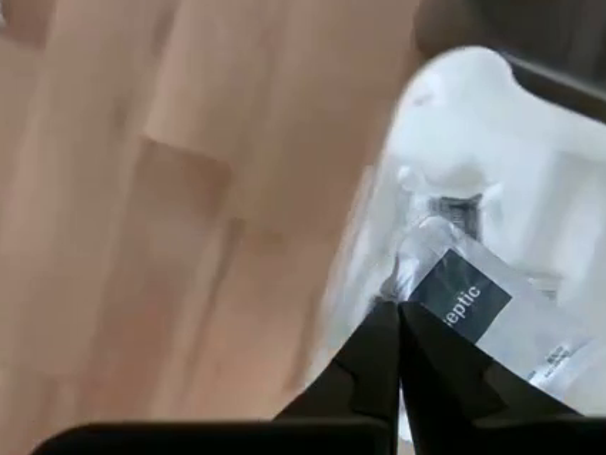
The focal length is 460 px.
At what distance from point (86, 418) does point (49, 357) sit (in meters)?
0.033

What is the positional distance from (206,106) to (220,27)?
0.103 ft

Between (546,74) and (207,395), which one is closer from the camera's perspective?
(546,74)

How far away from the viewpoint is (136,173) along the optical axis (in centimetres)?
20.5

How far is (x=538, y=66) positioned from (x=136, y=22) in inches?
6.59

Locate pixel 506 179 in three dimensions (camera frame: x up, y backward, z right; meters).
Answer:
(0.022, -0.205, 0.094)

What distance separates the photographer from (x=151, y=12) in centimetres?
19.3

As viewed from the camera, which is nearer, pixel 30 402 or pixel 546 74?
pixel 546 74

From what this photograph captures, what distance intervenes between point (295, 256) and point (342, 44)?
9.3cm

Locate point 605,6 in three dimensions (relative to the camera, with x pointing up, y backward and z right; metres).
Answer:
(0.098, -0.191, 0.133)

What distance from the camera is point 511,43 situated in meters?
0.194

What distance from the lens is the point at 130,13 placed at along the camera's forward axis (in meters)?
0.193

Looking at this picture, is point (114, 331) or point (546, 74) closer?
point (546, 74)

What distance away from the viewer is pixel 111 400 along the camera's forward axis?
22.3 cm

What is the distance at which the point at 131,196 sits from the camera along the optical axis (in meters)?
0.206

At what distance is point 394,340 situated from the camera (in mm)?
82

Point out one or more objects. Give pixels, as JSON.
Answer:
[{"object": "squarish white packet", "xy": [486, 314]}]

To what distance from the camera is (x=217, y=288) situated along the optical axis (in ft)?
0.702
